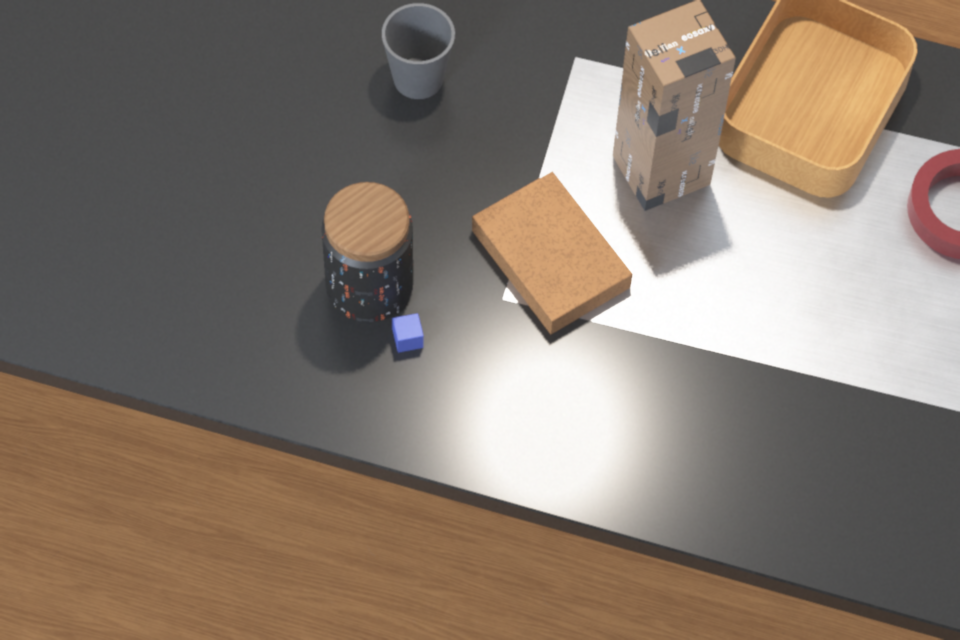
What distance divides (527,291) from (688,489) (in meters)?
0.236

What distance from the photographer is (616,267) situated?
2331 mm

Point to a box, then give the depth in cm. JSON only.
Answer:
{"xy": [672, 104], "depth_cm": 223.4}

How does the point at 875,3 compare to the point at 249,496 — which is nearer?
the point at 249,496

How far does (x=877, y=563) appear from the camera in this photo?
2230 millimetres

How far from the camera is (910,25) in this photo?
3443mm

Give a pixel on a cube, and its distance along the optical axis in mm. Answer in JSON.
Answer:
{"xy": [408, 332], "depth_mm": 2300}

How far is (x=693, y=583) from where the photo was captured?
3.060 metres

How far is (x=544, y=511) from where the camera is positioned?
2.247 metres

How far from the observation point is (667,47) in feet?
7.273

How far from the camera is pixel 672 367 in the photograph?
7.597 ft

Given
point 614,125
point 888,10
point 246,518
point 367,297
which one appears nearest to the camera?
point 367,297

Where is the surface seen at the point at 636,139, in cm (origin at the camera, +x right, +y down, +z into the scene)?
(14.4, -16.6, 232.9)

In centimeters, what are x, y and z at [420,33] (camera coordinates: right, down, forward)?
(-5.7, -27.5, 243.4)

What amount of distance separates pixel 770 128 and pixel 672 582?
0.803 meters

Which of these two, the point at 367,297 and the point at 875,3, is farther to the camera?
the point at 875,3

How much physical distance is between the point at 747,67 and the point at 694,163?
0.477 feet

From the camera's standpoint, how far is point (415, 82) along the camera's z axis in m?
2.410

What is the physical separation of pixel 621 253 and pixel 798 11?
12.67 inches
